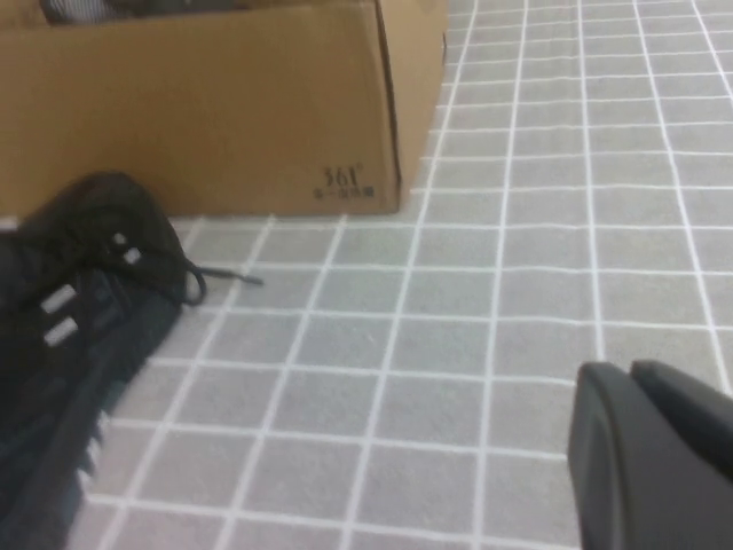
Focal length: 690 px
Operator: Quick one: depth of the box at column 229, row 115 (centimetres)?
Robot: About 39.5 cm.
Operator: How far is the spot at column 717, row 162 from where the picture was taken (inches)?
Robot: 16.4 in.
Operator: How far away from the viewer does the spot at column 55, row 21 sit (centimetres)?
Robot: That's 51.8 cm.
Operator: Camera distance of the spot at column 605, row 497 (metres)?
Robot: It's about 0.098 m away.
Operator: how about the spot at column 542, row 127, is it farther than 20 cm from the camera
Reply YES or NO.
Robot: YES
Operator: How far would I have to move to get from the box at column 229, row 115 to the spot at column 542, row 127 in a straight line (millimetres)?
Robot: roughly 219 mm
